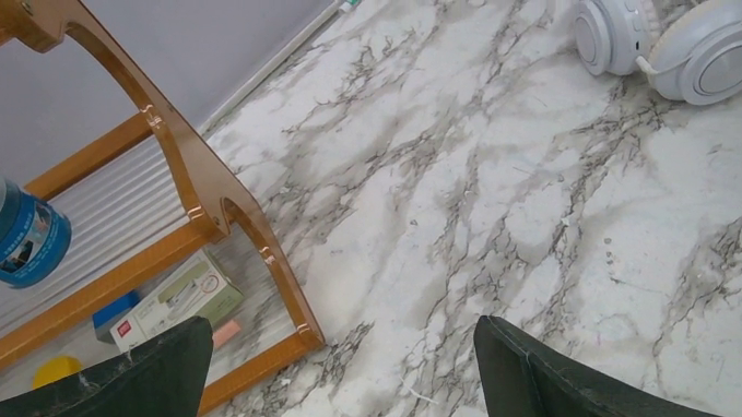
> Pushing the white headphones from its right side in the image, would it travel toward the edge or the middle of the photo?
the middle
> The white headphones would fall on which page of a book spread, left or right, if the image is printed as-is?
right
